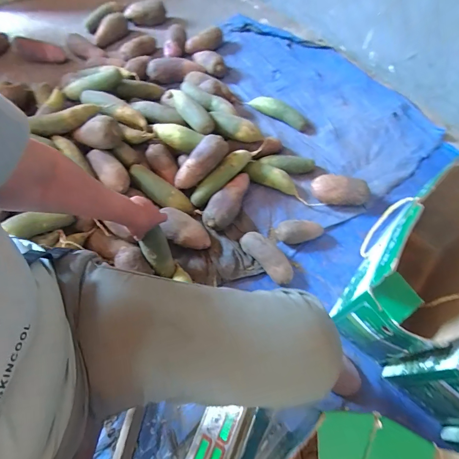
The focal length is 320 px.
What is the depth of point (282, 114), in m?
1.00
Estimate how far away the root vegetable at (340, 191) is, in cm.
85.9
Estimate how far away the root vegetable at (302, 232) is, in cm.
82.7
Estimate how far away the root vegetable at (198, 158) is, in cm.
83.0
